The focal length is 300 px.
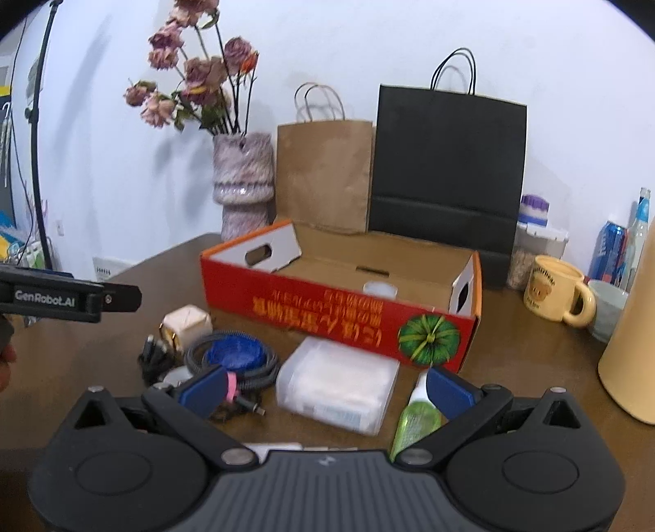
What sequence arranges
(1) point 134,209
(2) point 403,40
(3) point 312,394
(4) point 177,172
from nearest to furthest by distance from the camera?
(3) point 312,394, (2) point 403,40, (4) point 177,172, (1) point 134,209

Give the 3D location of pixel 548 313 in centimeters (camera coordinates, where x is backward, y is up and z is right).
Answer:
(-38.2, -2.7, 34.3)

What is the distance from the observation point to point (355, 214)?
0.55 metres

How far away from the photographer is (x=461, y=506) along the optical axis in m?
0.04

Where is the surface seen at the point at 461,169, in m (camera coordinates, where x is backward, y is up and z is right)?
(-0.427, 0.205, 0.215)

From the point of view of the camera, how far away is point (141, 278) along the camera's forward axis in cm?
47.4

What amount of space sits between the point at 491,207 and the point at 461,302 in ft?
0.66

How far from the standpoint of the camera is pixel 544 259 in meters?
0.42

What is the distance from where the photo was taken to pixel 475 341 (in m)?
0.34

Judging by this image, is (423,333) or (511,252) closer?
(423,333)

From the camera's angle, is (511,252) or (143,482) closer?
(143,482)

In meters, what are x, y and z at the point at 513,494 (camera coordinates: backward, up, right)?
(-0.039, -0.036, 0.034)

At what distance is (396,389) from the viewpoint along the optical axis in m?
0.27

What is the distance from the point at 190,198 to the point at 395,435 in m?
0.80

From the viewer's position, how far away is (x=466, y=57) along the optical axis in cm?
41.2

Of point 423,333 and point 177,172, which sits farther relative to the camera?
point 177,172

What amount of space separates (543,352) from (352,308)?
255 millimetres

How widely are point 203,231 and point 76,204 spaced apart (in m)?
0.83

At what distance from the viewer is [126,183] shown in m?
0.82

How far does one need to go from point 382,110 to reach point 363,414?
459 millimetres

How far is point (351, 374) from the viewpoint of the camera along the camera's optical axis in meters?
0.23

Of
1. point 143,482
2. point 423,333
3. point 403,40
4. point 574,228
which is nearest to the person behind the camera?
point 143,482

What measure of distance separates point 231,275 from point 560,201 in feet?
2.05
